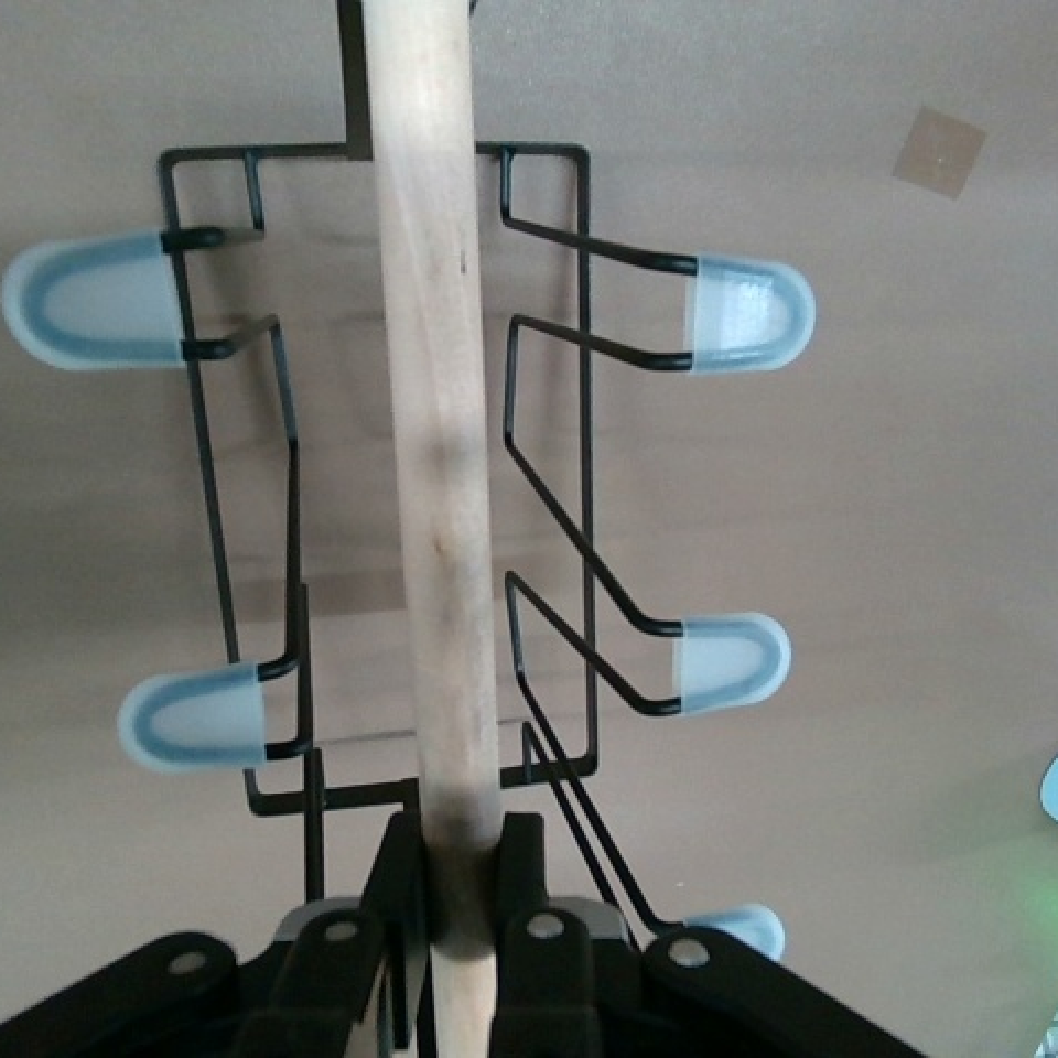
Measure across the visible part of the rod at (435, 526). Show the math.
Real size ≈ 1.3 cm
Opposite edges: (402, 528), (488, 524)
Size in the image = √((488 - 402)² + (528 - 524)²) = 86 px
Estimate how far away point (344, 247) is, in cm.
27.9
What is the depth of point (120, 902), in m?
0.390
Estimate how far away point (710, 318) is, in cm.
15.0
